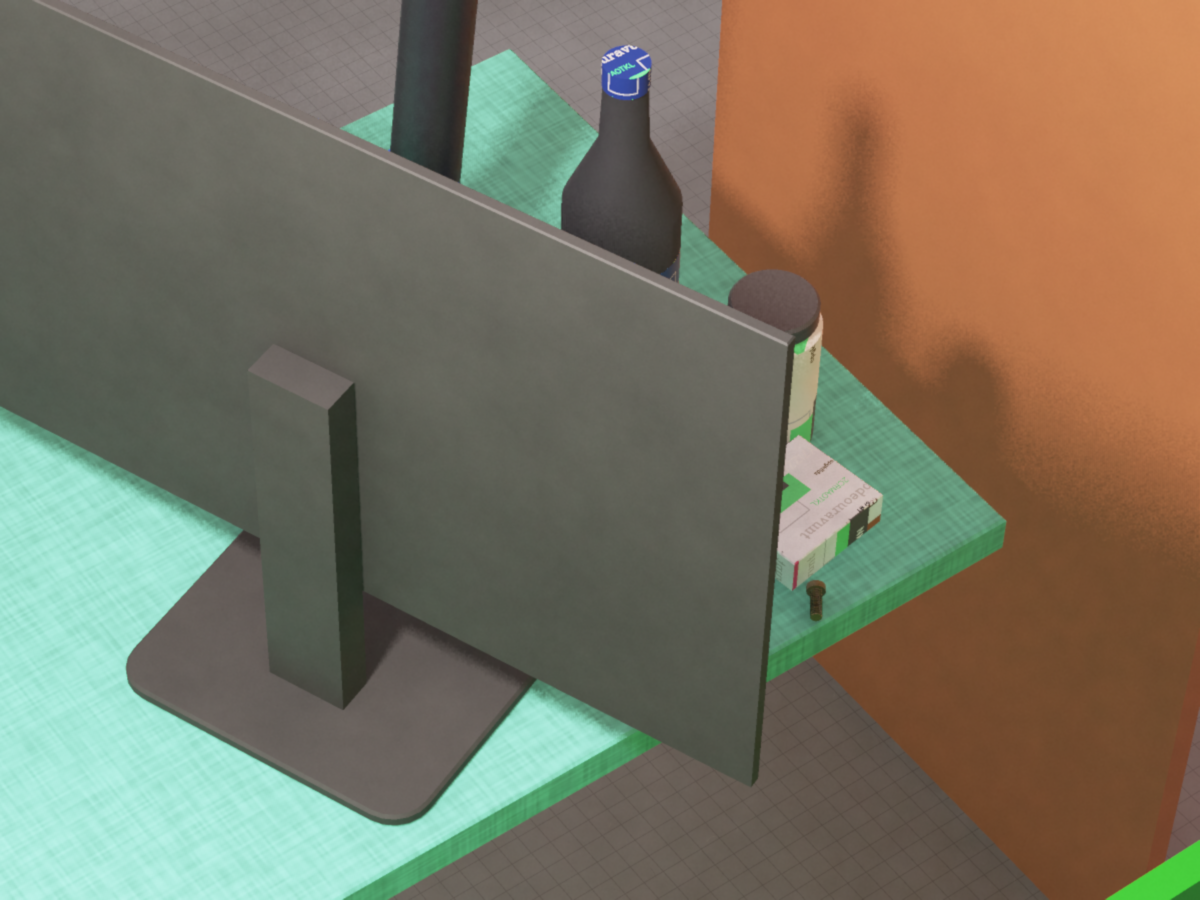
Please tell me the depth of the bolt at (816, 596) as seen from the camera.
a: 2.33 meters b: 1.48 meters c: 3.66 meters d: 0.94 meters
a
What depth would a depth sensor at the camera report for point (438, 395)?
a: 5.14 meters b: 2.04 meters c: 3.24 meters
b
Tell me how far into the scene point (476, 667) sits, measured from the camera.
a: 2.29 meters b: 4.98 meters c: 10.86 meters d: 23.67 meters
a
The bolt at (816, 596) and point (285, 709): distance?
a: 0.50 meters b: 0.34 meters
b
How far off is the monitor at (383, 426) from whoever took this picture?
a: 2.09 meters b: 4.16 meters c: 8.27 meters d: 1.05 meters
a
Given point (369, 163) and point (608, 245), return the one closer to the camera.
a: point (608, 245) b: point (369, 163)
b
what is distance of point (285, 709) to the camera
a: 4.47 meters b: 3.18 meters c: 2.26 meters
c
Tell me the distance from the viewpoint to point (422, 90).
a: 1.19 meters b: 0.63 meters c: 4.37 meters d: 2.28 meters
d
